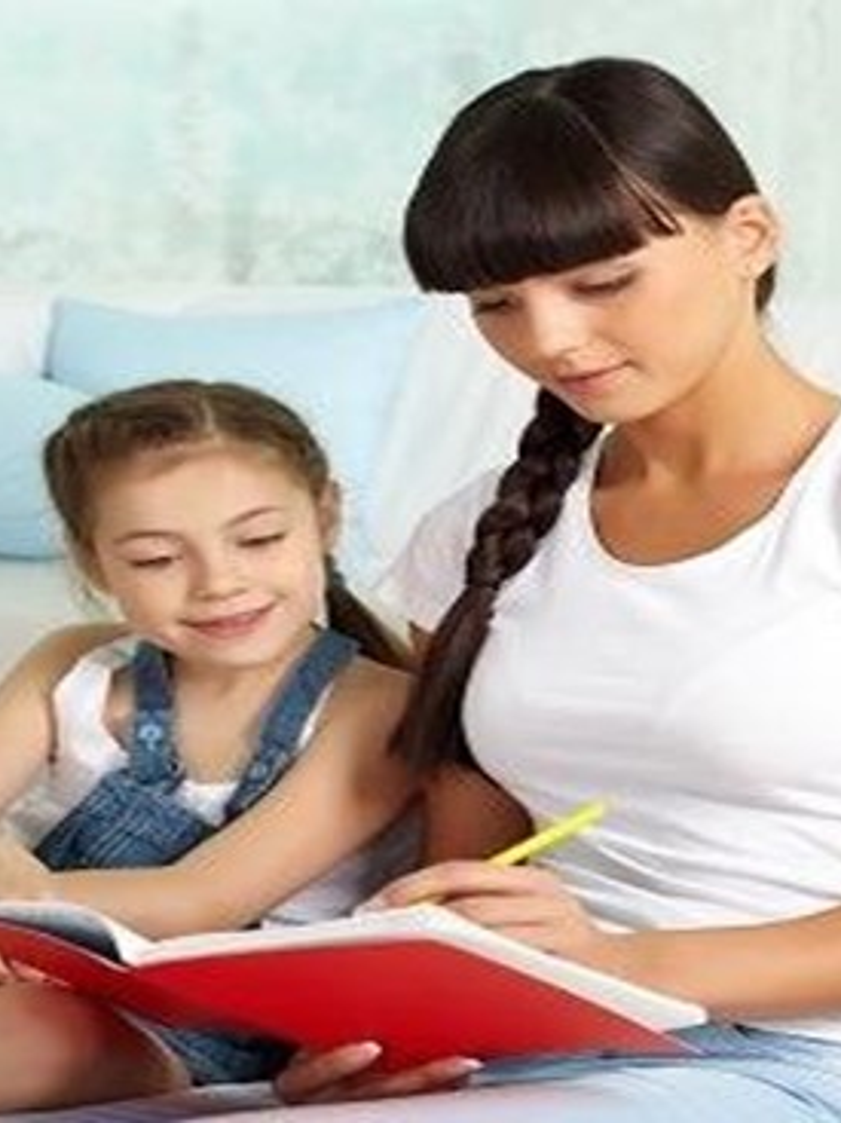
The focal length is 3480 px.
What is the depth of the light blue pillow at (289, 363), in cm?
319.7
